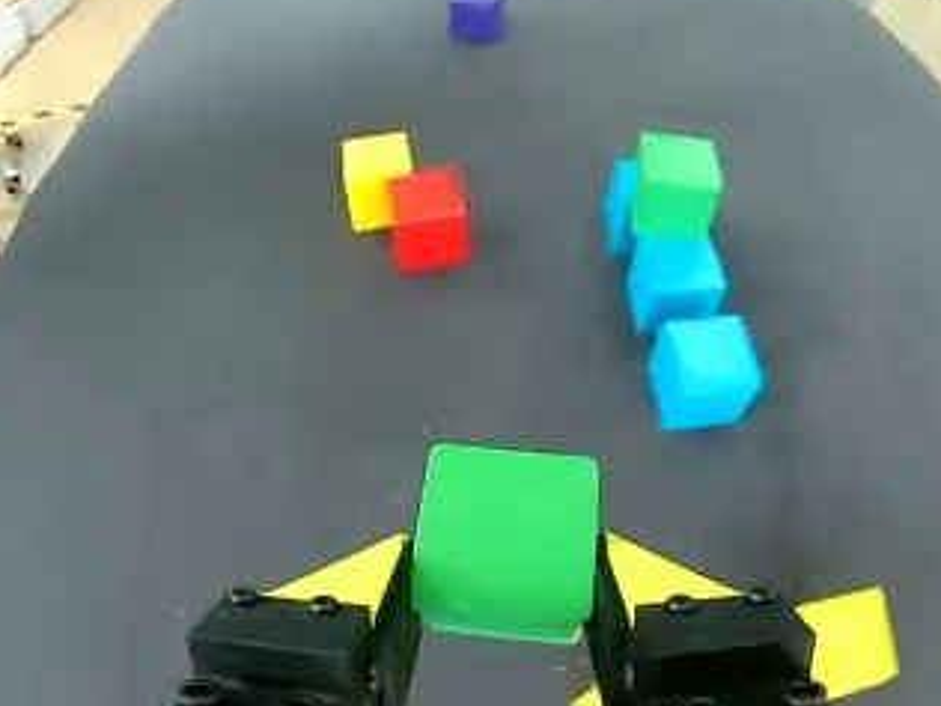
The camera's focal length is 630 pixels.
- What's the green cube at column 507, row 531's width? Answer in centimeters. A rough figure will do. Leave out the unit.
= 3
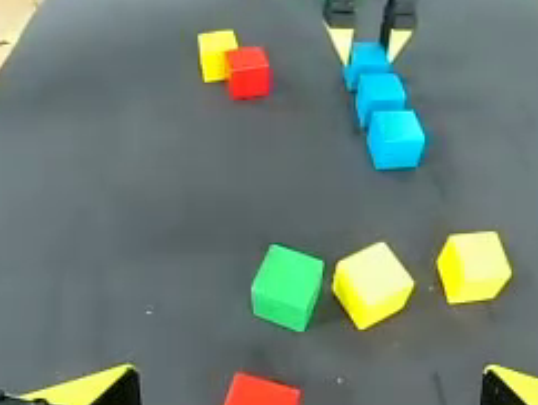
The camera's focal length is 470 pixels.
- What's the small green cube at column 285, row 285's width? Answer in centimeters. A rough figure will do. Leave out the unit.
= 3
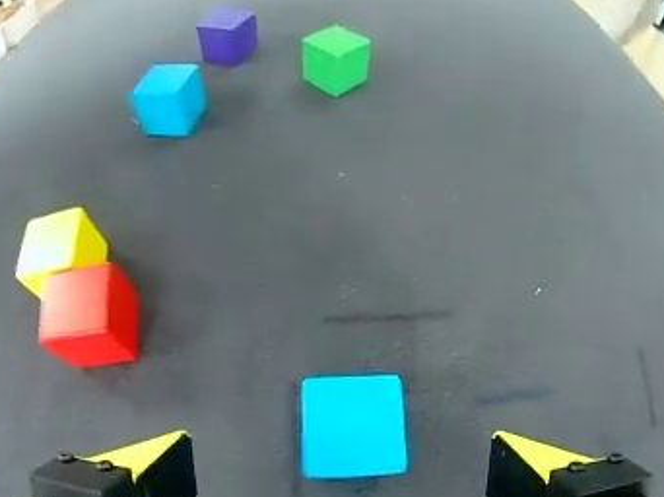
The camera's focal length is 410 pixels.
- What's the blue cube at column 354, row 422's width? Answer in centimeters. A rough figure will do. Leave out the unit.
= 3
